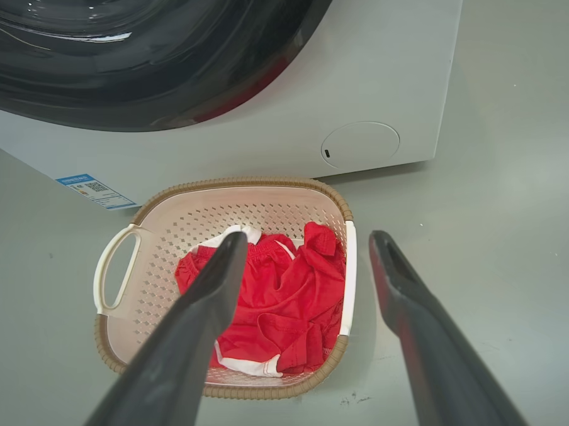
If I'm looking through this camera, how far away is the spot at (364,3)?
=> about 10.4 inches
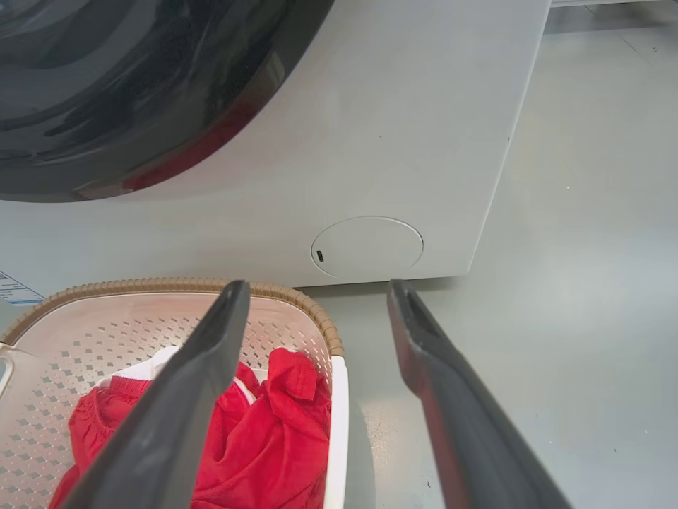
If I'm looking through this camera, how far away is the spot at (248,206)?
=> about 11.7 inches
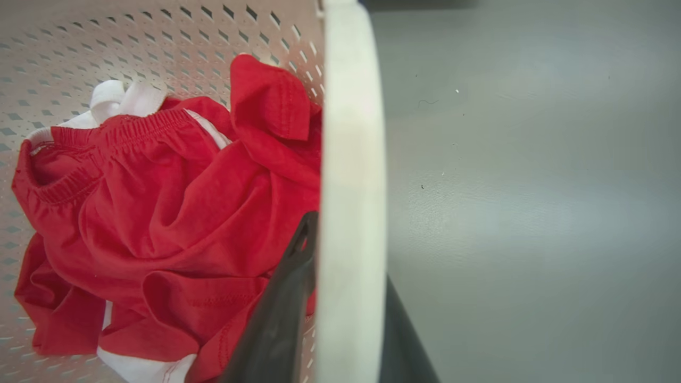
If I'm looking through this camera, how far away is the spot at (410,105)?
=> about 7.6 inches
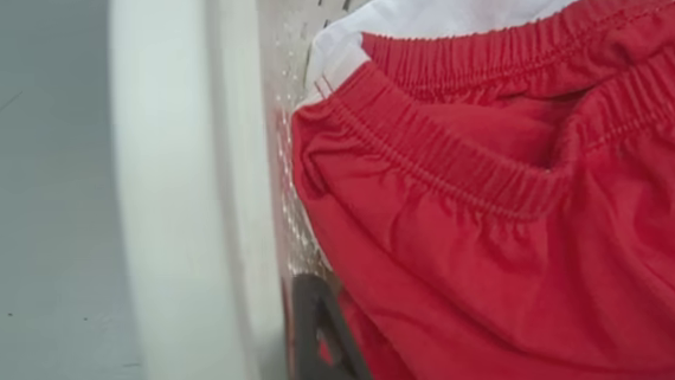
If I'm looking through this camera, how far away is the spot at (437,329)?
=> about 6.4 inches
